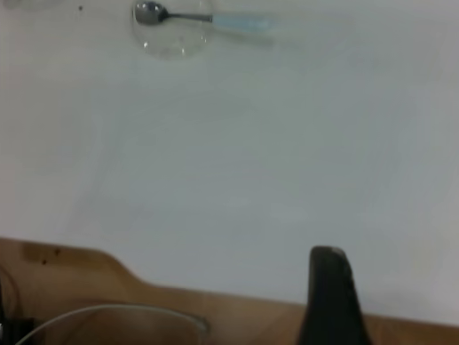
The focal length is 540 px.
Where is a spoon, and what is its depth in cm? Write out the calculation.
Pixel: (150, 13)
Edge pixels: (134, 12), (271, 20)
Size in pixels = √((271 − 134)² + (20 − 12)²) = 137 px
Real size ≈ 14.0 cm
Depth = focal length × real size ÷ size in pixels = 540 × 14.0 ÷ 137 = 55.2 cm
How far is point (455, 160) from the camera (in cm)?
50.0
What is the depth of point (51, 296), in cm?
73.2
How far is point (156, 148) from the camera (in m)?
0.518
